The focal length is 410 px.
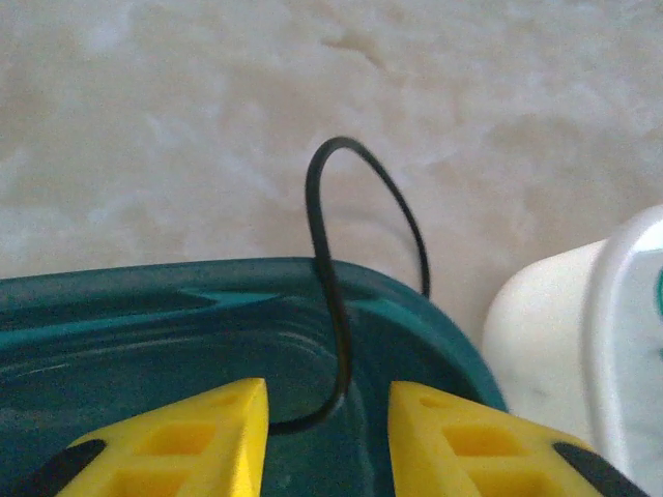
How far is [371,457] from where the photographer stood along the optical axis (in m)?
0.14

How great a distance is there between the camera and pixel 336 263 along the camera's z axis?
0.09 metres

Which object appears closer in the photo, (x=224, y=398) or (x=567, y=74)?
(x=224, y=398)

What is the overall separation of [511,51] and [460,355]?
0.18m

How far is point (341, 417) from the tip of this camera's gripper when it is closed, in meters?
0.05

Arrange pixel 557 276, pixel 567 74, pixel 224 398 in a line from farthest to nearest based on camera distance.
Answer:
pixel 567 74, pixel 557 276, pixel 224 398

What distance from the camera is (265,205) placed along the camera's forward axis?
0.500 ft

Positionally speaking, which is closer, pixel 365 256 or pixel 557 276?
pixel 557 276

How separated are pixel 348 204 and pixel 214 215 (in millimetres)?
52

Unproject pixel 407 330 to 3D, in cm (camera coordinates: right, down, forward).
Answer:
(1.9, 1.8, 9.3)

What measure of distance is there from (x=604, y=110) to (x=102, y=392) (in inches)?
10.28

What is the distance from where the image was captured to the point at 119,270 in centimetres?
7.5

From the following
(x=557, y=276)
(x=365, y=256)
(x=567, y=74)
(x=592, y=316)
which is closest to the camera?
(x=592, y=316)

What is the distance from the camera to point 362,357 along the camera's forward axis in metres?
0.12

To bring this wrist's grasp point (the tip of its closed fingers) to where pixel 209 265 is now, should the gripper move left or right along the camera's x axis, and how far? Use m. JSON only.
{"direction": "left", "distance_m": 0.023}

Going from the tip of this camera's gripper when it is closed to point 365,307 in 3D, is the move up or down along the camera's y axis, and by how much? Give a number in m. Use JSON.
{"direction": "up", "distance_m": 0.022}

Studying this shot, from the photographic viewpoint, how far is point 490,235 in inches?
7.01

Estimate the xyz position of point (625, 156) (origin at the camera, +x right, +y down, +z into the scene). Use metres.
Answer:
(0.157, -0.050, 0.211)

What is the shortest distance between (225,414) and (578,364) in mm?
90

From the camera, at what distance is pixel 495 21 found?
0.20 meters

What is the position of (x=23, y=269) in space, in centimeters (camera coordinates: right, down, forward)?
(-9.5, 0.6, 12.7)

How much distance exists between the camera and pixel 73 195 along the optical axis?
135 mm

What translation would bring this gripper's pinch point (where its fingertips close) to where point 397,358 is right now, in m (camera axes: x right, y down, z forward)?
(0.018, -0.006, 0.012)

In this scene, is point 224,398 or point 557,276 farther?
point 557,276

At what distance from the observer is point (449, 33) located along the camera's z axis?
0.631 ft

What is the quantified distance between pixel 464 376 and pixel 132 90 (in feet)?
0.47
